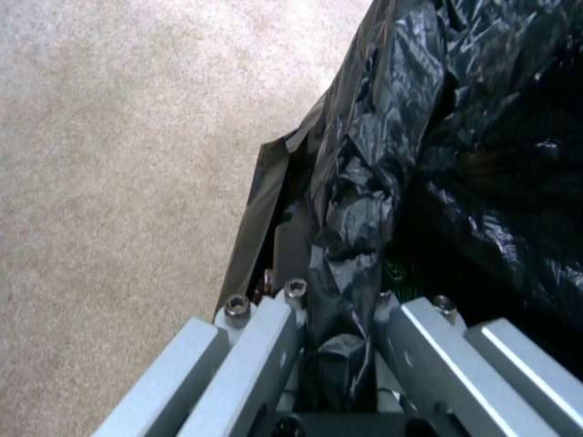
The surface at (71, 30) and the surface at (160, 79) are 16.4 cm apart.
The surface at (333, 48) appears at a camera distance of 84.8 cm.
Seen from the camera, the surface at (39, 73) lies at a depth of 46.8 cm.
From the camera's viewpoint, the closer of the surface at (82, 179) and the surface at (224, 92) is the surface at (82, 179).
